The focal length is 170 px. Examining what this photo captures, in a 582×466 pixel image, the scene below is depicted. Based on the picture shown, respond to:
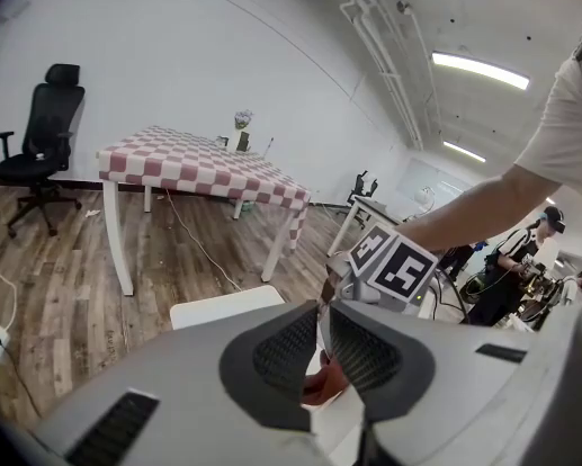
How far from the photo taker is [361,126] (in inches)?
105.49

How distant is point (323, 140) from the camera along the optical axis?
2431 mm

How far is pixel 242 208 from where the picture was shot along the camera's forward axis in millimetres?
1922

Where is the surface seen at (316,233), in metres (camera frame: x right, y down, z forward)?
(0.336, 0.009, 2.195)

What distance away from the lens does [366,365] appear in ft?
0.23

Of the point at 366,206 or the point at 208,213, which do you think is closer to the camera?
the point at 366,206

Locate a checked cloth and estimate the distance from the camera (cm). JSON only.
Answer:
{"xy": [199, 164], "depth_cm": 64.8}

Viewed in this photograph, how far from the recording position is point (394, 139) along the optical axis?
11.279 feet

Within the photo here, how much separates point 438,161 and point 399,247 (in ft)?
18.51

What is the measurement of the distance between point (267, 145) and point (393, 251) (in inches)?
87.01

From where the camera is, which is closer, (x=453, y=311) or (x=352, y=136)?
(x=453, y=311)

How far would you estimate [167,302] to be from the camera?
0.85 meters

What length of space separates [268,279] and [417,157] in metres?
5.43

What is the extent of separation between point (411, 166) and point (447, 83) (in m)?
2.63

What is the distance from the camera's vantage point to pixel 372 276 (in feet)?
0.52

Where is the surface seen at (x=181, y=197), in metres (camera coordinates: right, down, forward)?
(-1.198, -0.363, 1.704)

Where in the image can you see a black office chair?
(42, 146)

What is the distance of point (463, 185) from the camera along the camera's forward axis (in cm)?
306.4

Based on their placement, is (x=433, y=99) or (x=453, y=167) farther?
(x=453, y=167)
